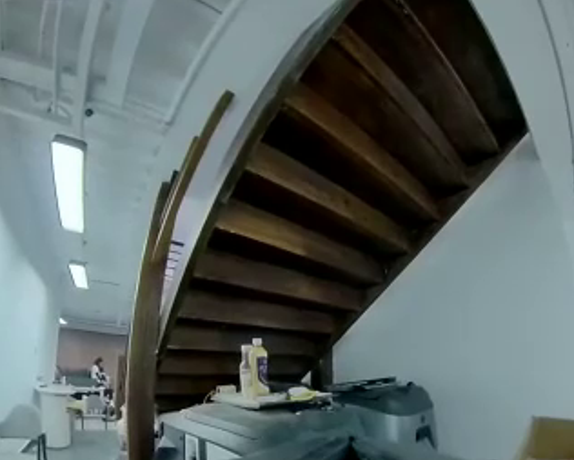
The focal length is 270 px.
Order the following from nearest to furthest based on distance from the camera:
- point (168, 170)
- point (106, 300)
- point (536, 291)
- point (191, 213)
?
point (536, 291) < point (168, 170) < point (191, 213) < point (106, 300)

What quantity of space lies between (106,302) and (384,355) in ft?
17.887

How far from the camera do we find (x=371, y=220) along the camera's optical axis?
4.902 feet

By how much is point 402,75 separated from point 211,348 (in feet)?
6.023

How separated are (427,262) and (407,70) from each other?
1125 mm

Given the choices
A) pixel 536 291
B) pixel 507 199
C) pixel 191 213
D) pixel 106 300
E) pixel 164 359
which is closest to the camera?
pixel 536 291

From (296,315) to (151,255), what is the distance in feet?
3.360

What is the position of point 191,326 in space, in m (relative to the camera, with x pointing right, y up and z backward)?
(-0.616, -0.572, -1.668)

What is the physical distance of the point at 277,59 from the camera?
1.164 meters

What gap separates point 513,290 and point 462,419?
802 millimetres

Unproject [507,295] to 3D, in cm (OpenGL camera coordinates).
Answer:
(118.6, -29.8, -115.8)

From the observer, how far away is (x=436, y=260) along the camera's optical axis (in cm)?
157.6

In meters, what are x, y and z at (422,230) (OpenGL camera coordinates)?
(0.882, 0.032, -1.699)

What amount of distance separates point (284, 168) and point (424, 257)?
3.560 feet

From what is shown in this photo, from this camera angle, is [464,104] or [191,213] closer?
[464,104]

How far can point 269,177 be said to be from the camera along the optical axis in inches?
45.97

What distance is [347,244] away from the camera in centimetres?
166.6

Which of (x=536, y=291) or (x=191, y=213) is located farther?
(x=191, y=213)

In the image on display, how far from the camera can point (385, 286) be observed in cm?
179.8

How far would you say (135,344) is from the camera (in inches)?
58.58

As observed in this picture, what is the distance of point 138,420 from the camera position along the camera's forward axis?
4.264 ft

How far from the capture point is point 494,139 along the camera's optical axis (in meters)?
1.420

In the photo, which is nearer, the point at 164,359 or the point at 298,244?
the point at 298,244
